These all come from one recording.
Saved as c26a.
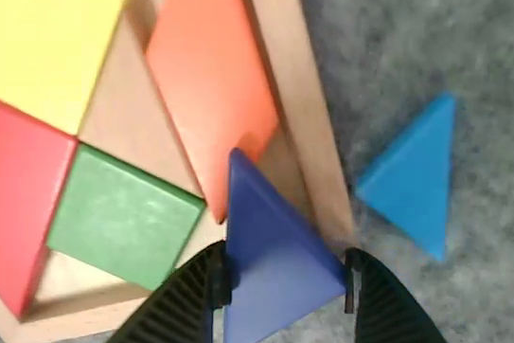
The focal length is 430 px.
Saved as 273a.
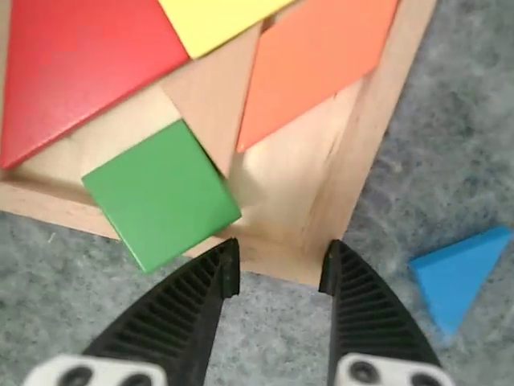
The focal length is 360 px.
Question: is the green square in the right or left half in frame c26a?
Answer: left

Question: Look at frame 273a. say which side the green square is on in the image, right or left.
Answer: left

